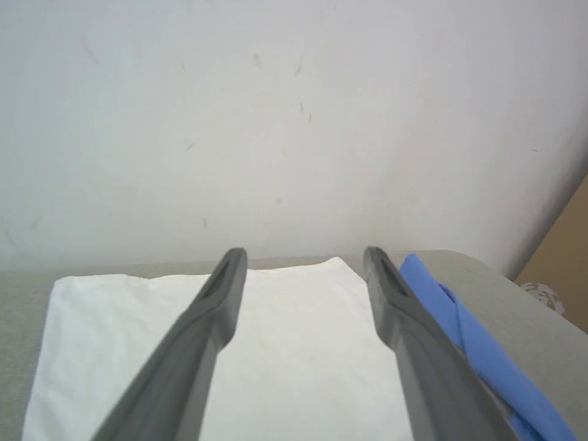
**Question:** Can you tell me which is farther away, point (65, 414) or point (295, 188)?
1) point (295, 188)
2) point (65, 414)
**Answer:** 1

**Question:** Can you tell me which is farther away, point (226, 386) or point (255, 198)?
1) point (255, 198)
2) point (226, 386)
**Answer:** 1

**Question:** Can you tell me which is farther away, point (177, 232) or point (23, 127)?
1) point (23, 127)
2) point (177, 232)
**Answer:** 2

